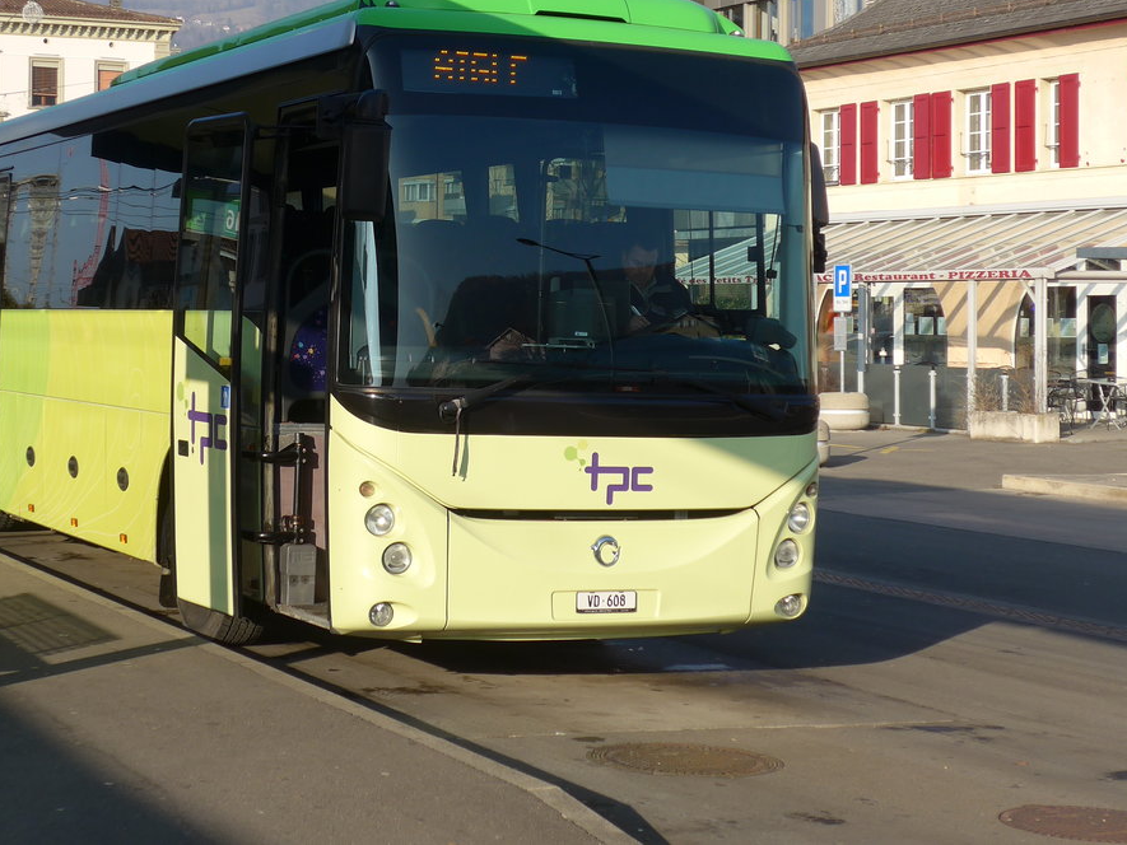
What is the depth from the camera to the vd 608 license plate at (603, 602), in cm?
1113.0
